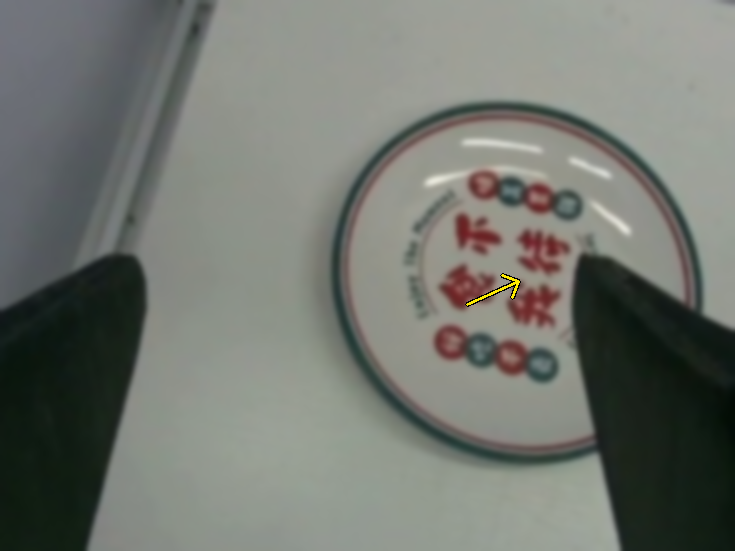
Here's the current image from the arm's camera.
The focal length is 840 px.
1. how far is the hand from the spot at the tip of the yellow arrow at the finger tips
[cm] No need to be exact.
Approx. 32 cm
